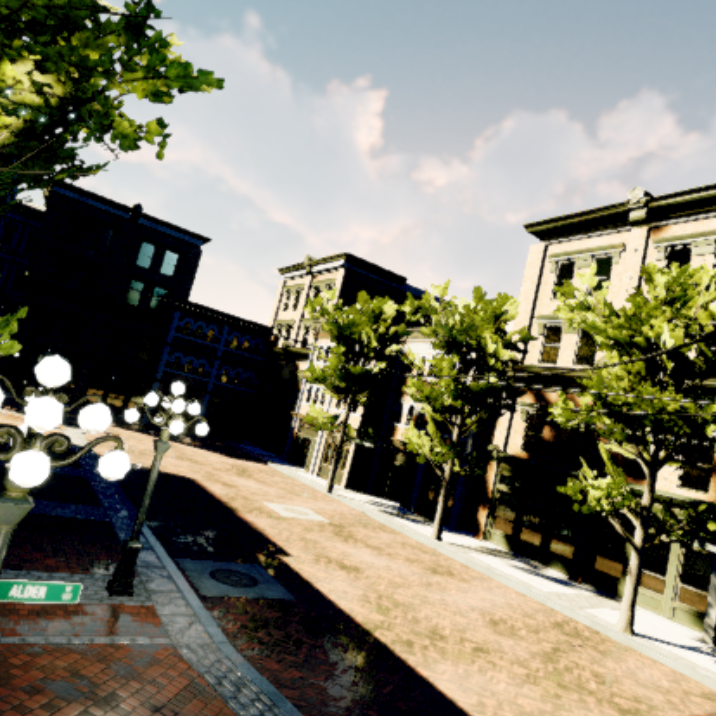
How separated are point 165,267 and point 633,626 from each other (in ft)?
125

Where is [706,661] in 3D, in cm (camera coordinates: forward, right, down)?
(1434, 891, 775)

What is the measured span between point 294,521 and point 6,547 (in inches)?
639

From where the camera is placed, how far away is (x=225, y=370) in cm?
4484

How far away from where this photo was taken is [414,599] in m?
13.9

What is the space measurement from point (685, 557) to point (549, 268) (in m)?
13.2

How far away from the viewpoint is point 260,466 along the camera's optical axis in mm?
33269

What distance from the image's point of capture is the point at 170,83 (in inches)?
179

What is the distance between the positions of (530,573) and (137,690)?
16427 millimetres

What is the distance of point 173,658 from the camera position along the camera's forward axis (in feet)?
25.7

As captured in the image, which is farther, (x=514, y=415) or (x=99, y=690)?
(x=514, y=415)

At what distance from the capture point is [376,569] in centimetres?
1586

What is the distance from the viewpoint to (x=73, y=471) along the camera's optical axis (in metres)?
18.2

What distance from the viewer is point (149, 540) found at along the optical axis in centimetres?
1282

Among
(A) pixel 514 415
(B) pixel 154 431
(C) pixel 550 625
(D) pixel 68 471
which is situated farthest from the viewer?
(B) pixel 154 431

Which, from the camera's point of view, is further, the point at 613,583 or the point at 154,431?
the point at 154,431

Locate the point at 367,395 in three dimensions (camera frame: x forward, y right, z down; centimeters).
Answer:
(2797, 47, 185)

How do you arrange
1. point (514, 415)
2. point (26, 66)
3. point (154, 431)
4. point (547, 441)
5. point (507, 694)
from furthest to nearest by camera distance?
point (154, 431) → point (514, 415) → point (547, 441) → point (507, 694) → point (26, 66)

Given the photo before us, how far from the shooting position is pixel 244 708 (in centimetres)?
717

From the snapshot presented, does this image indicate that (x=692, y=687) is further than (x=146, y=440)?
No

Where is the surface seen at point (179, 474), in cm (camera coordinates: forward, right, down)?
(2337, -754, 489)

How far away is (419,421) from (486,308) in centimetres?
1022

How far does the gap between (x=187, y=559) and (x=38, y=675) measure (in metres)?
6.01
